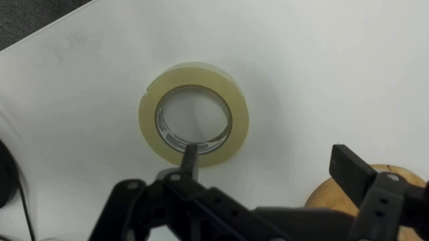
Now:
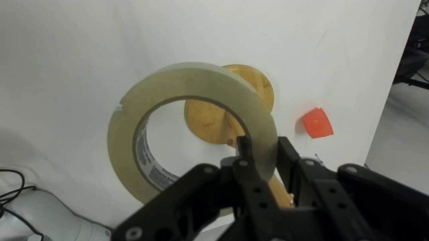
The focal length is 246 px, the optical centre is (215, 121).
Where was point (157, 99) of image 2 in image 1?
moved
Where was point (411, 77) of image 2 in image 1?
out of view
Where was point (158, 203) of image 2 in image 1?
on the gripper
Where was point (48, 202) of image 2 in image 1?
out of view
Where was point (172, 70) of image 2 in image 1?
moved
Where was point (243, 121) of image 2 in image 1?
moved
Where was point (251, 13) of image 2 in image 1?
[386, 103]
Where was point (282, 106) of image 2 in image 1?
out of view
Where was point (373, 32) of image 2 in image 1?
out of view
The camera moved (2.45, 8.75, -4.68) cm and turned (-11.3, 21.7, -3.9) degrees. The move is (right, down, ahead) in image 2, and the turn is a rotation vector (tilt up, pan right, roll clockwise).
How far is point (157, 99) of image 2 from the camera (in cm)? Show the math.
In image 1: it moved, so can't triangulate
Depth ≈ 15.3 cm
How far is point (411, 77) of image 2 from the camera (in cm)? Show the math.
In image 1: out of view, so can't triangulate
Depth ≈ 96.6 cm
